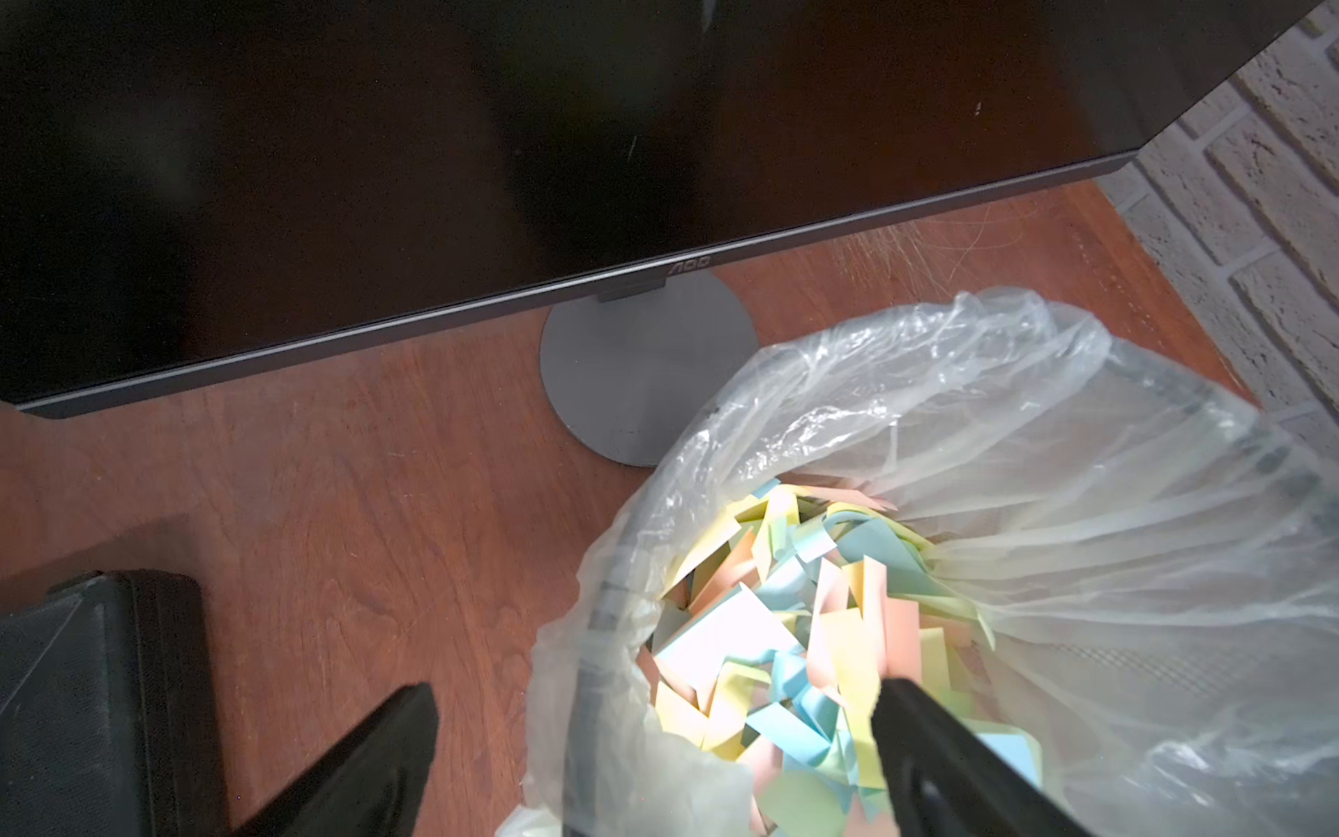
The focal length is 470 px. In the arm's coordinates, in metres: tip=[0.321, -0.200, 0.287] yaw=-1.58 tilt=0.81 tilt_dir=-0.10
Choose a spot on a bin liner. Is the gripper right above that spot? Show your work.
Bin liner: at (1127, 515)
Spot straight below the gripper: (628, 624)
Gap right in the picture ~ 0.201 m
Gap up in the picture ~ 0.045 m
Picture right, in the arm's axes = (cos(yaw), sin(yaw)) = (cos(-1.58), sin(-1.58)) = (-0.009, -1.000)
Picture up, in the arm's axes = (-sin(yaw), cos(yaw)) = (1.000, -0.009)
Move = gap right * picture right + gap up * picture up = 0.201 * (-0.009, -1.000) + 0.045 * (1.000, -0.009) = (0.043, -0.201) m
New position = tip + move = (0.321, -0.200) + (0.043, -0.201) = (0.364, -0.401) m
Length of the move = sqrt(0.043**2 + (-0.201)**2) = 0.206 m
Lined up (within 0.02 m)? 0.206 >= 0.02, so no
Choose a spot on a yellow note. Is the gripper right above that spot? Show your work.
Yellow note: at (844, 626)
Spot straight below the gripper: (628, 624)
Gap right in the picture ~ 0.099 m
Gap up in the picture ~ 0.004 m
Picture right, in the arm's axes = (cos(yaw), sin(yaw)) = (cos(-1.58), sin(-1.58)) = (-0.009, -1.000)
Picture up, in the arm's axes = (-sin(yaw), cos(yaw)) = (1.000, -0.009)
Move = gap right * picture right + gap up * picture up = 0.099 * (-0.009, -1.000) + 0.004 * (1.000, -0.009) = (0.003, -0.099) m
New position = tip + move = (0.321, -0.200) + (0.003, -0.099) = (0.324, -0.299) m
Length of the move = sqrt(0.003**2 + (-0.099)**2) = 0.099 m
Lined up (within 0.02 m)? 0.099 >= 0.02, so no
